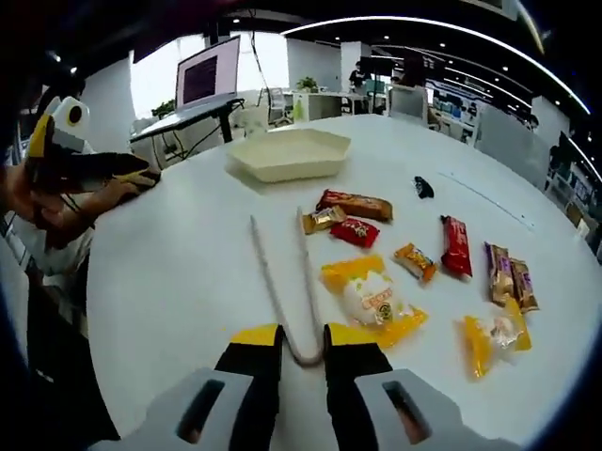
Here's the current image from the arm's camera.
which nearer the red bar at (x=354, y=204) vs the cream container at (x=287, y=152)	red bar
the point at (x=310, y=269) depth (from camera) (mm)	159
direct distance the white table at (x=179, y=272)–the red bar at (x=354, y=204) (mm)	188
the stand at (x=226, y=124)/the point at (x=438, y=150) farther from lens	stand at (x=226, y=124)
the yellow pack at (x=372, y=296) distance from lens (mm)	123
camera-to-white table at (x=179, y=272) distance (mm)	154
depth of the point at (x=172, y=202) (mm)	247
